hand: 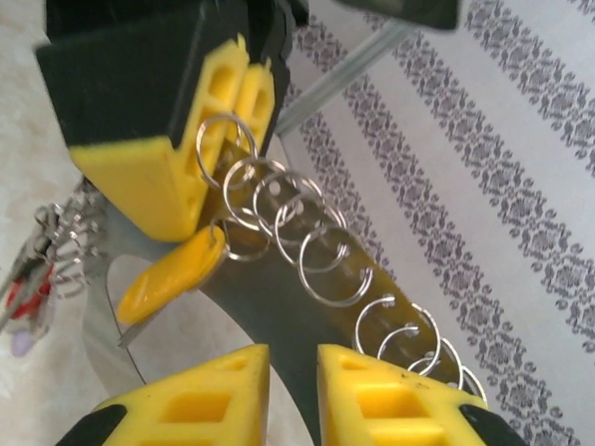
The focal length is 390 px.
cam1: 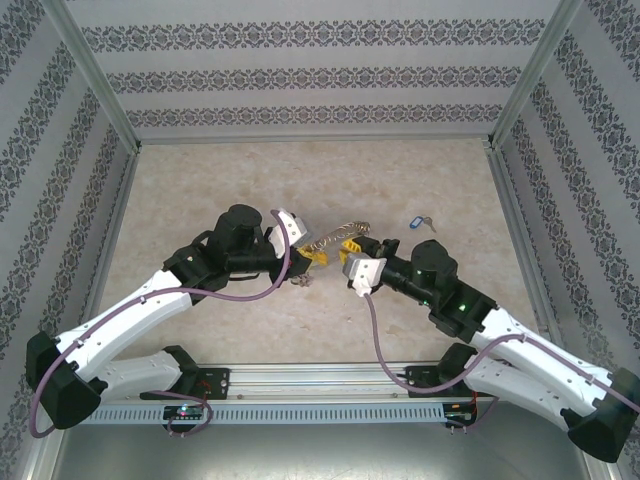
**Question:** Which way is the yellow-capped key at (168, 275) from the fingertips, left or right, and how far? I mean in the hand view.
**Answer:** left: 39 mm

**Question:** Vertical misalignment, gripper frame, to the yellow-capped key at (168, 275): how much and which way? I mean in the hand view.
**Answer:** up: 3 mm

